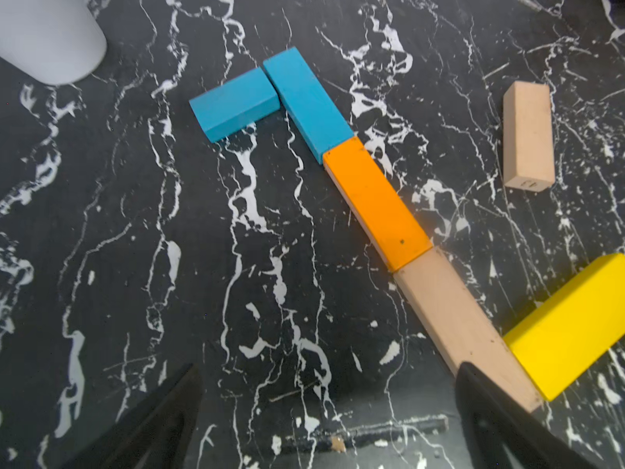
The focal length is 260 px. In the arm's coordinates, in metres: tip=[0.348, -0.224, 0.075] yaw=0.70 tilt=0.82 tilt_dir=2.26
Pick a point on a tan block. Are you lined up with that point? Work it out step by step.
Tan block: at (528, 127)
Where the gripper would land if lowered vertically: (328, 358)
Gap right in the picture ≈ 0.137 m
Gap up in the picture ≈ 0.137 m
Picture right, in the arm's axes = (cos(yaw), sin(yaw)) = (cos(0.70), sin(0.70)) = (0.765, 0.644)
Picture up, in the arm's axes = (-sin(yaw), cos(yaw)) = (-0.644, 0.765)
Move = gap right · picture right + gap up · picture up = 0.137 · (0.765, 0.644) + 0.137 · (-0.644, 0.765) = (0.017, 0.193) m
New position = tip + move = (0.348, -0.224) + (0.017, 0.193) = (0.365, -0.031) m
Distance to move = √(0.017² + 0.193²) = 0.194 m
Lined up (within 0.02 m)? 0.194 ≥ 0.02, so no
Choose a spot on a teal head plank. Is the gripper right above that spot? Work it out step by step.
Teal head plank: at (325, 129)
Where the gripper would land if lowered vertically: (328, 358)
Gap right in the picture ≈ -0.003 m
Gap up in the picture ≈ 0.138 m
Picture right, in the arm's axes = (cos(yaw), sin(yaw)) = (cos(0.70), sin(0.70)) = (0.765, 0.644)
Picture up, in the arm's axes = (-sin(yaw), cos(yaw)) = (-0.644, 0.765)
Move = gap right · picture right + gap up · picture up = -0.003 · (0.765, 0.644) + 0.138 · (-0.644, 0.765) = (-0.091, 0.104) m
New position = tip + move = (0.348, -0.224) + (-0.091, 0.104) = (0.257, -0.120) m
Distance to move = √((-0.091)² + 0.104²) = 0.138 m
Lined up (within 0.02 m)? 0.138 ≥ 0.02, so no
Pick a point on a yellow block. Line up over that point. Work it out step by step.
Yellow block: at (561, 337)
Where the gripper would land if lowered vertically: (328, 358)
Gap right in the picture ≈ 0.125 m
Gap up in the picture ≈ 0.011 m
Picture right, in the arm's axes = (cos(yaw), sin(yaw)) = (cos(0.70), sin(0.70)) = (0.765, 0.644)
Picture up, in the arm's axes = (-sin(yaw), cos(yaw)) = (-0.644, 0.765)
Move = gap right · picture right + gap up · picture up = 0.125 · (0.765, 0.644) + 0.011 · (-0.644, 0.765) = (0.089, 0.089) m
New position = tip + move = (0.348, -0.224) + (0.089, 0.089) = (0.437, -0.135) m
Distance to move = √(0.089² + 0.089²) = 0.126 m
Lined up already (within 0.02 m)? 0.126 ≥ 0.02, so no
